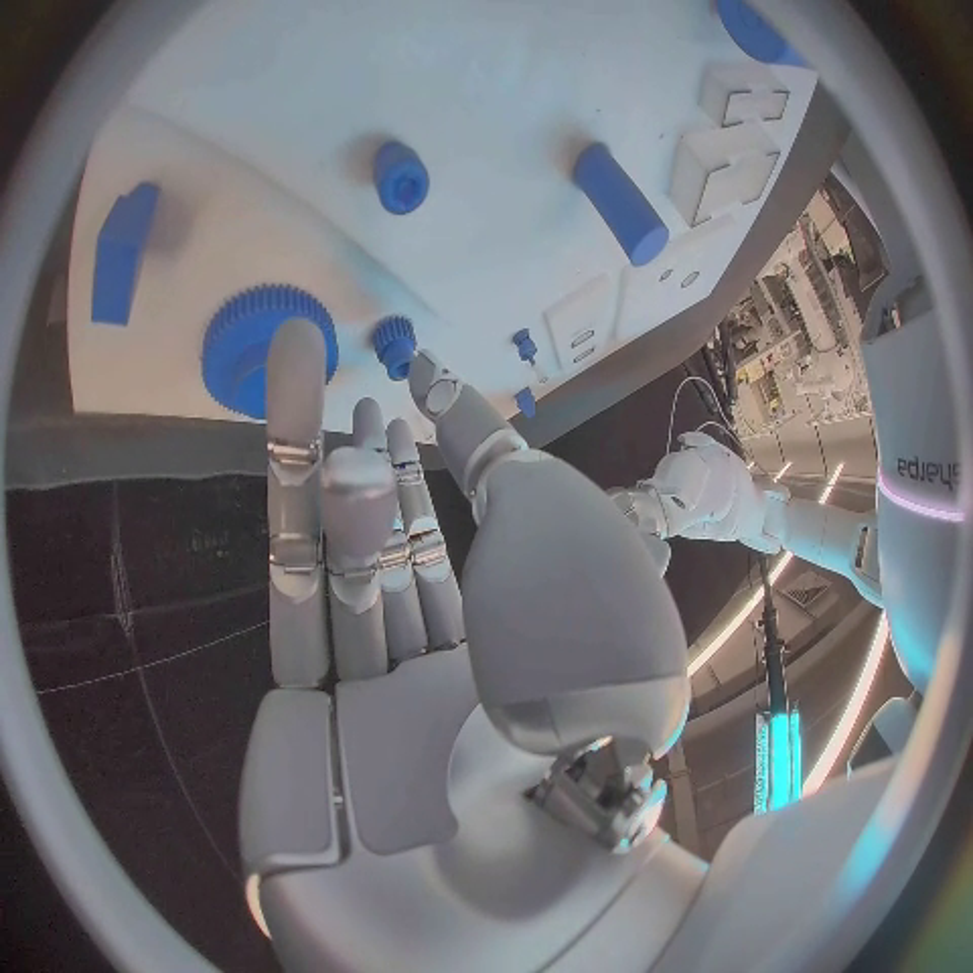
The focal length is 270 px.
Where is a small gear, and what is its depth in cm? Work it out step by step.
Pixel: (392, 339)
Edge pixels: (375, 353), (417, 342)
Size in the image = sqrt((417 - 375)^2 + (353 - 342)^2) = 43 px
Actual size: about 2.1 cm
Distance = focal length * actual size / size in the image = 270 * 2.1 / 43 = 13.2 cm
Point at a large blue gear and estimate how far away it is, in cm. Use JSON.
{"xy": [242, 347], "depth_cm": 7.5}
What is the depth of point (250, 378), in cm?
8.0
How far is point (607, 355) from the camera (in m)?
0.31
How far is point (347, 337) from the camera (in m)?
0.12
